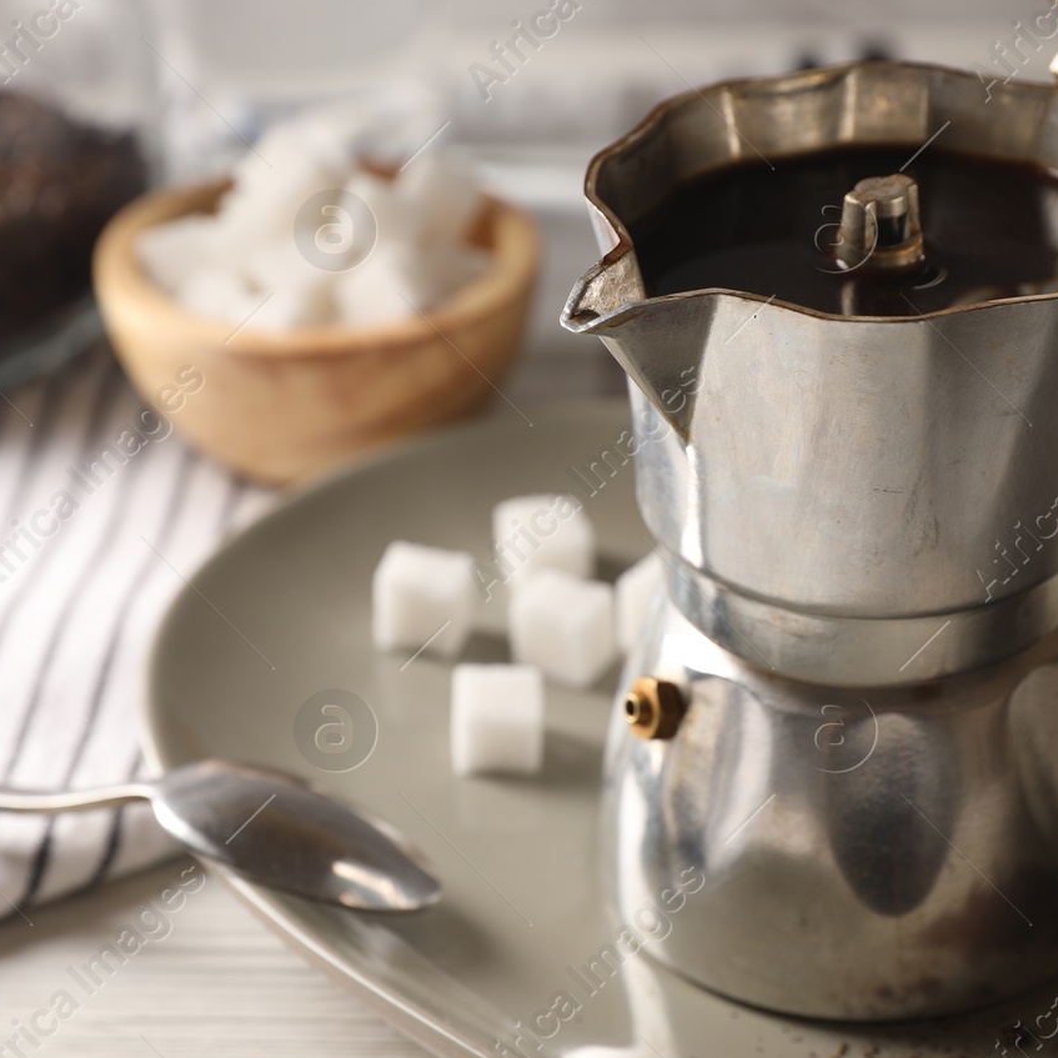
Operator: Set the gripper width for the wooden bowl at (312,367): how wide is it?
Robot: Around 82 mm, I'd say.
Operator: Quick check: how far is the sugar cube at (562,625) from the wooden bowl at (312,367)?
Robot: That's roughly 94 mm.
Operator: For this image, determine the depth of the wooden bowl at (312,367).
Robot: Looks like 560 mm.
